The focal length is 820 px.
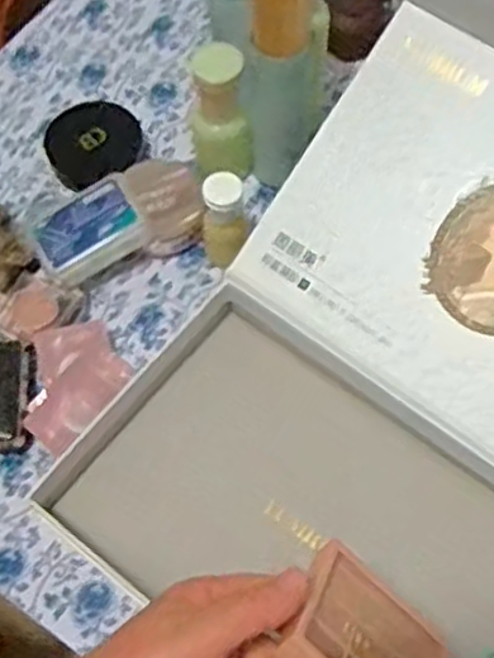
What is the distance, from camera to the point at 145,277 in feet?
1.949

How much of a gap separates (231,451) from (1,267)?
20.0 centimetres

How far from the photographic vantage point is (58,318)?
55.3cm

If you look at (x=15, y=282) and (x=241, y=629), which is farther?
(x=15, y=282)

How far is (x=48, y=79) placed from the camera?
67.8 cm

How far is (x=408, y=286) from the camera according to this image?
0.506 meters

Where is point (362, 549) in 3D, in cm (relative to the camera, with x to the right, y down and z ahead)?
(7.6, 14.5, 52.9)

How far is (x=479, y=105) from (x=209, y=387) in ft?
0.787

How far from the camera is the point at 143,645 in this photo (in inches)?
11.83

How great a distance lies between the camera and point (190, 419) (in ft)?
1.804

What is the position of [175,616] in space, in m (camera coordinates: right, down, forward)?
(-0.027, 0.110, 0.305)

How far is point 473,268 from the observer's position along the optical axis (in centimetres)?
49.6

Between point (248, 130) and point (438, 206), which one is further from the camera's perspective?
point (248, 130)

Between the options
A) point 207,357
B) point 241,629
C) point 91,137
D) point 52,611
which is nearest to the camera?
point 241,629

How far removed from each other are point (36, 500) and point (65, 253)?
0.555ft

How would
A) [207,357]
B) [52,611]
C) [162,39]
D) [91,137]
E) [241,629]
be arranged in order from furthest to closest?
[162,39], [91,137], [207,357], [52,611], [241,629]

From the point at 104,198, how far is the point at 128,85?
151 mm

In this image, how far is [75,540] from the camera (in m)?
0.511

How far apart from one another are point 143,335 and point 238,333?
0.070 meters

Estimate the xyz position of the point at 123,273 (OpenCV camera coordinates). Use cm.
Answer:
(-8.9, -3.9, 59.4)

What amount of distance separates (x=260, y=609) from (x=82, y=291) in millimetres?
328

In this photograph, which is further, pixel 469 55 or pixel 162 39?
pixel 162 39

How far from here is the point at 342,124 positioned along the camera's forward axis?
52.9 cm
